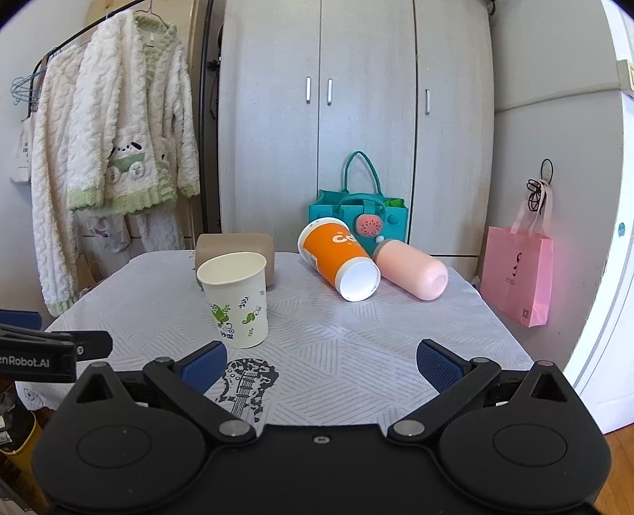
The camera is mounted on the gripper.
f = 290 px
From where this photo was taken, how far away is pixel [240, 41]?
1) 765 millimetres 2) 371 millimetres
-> 1)
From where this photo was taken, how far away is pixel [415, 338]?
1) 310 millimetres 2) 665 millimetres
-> 1)
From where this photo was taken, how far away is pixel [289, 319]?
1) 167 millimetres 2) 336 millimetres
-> 2)
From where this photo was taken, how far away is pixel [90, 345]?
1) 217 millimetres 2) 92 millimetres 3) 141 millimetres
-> 3)
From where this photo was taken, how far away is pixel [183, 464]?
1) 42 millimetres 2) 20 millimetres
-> 1)
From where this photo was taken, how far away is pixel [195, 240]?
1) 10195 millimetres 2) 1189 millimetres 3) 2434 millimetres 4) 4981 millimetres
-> 2)
